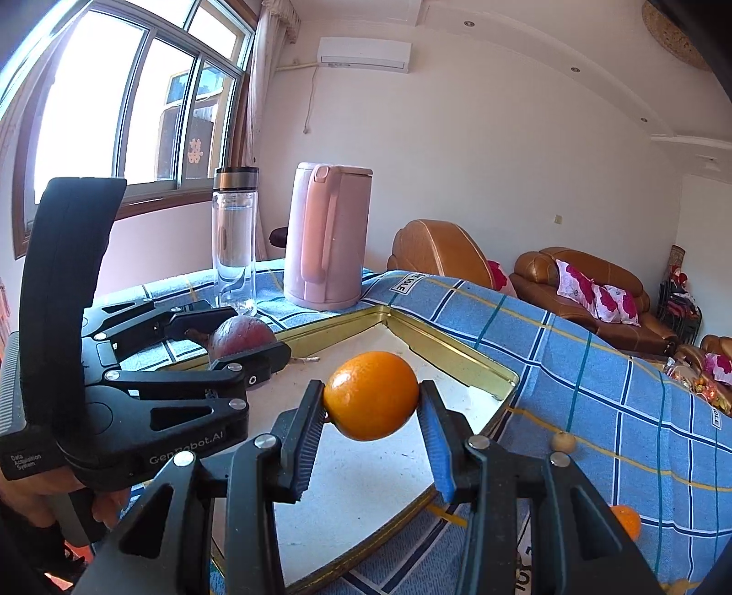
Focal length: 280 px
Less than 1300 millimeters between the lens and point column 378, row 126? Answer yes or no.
No.
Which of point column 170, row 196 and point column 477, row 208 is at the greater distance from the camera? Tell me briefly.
Point column 477, row 208 is further.
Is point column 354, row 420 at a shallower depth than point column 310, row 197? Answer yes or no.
Yes.
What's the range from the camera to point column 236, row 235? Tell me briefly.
Maybe 333 millimeters.
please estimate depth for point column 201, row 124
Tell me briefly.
It's 1424 millimeters away.
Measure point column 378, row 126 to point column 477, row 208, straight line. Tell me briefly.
Roughly 1149 millimeters.
